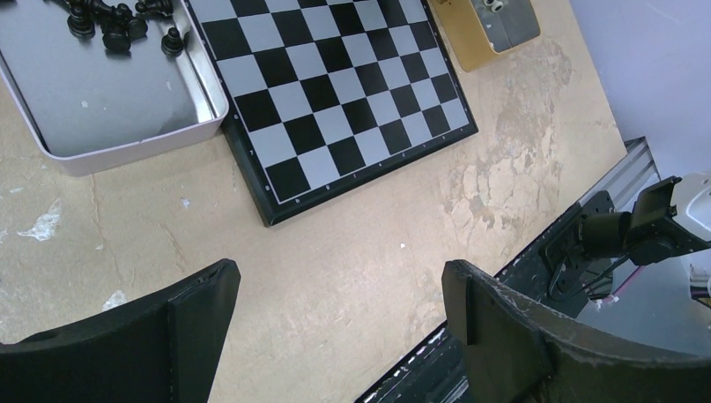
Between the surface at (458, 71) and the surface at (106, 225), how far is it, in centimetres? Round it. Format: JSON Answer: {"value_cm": 41}
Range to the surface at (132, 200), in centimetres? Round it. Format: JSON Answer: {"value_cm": 28}
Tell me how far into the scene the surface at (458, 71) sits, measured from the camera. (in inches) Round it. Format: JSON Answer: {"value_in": 19}
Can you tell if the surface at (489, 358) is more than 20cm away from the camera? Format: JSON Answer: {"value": false}
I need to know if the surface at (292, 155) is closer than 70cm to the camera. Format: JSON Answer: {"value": true}
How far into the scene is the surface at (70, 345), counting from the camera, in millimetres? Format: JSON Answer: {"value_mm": 65}
